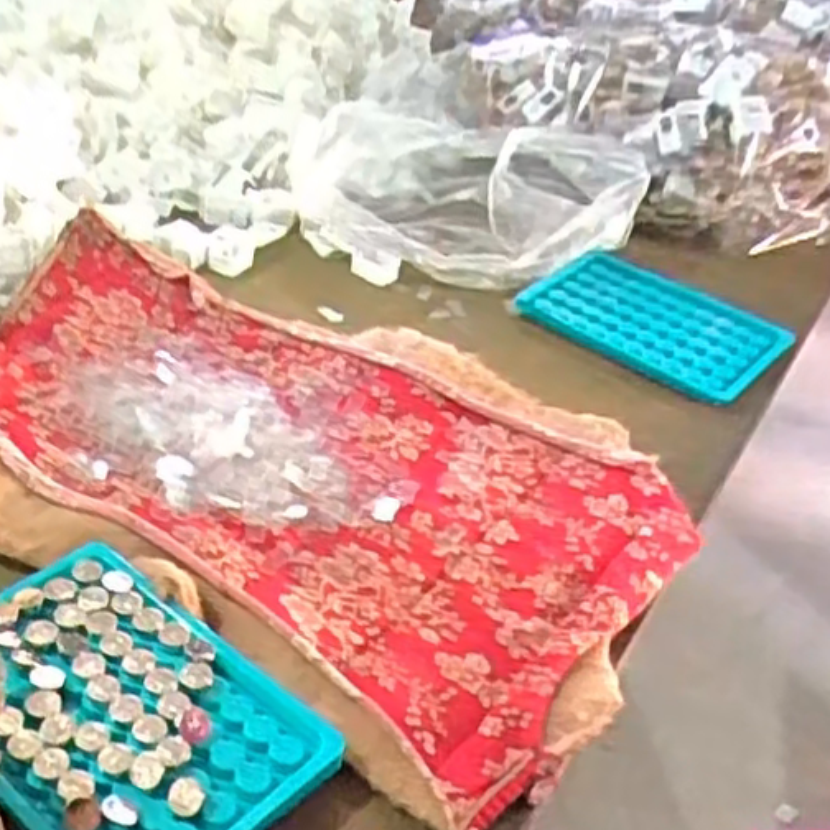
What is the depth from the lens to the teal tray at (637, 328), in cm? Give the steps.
Edge pixels: (544, 278), (761, 377)
Actual size across the view ≈ 13.4 cm
Size in pixels = sqrt((761 - 544)^2 + (377 - 278)^2) = 239 px
Focal length ≈ 1030 px
Distance from the camera = focal length * actual size / size in pixels = 1030 * 13.4 / 239 = 57.7 cm
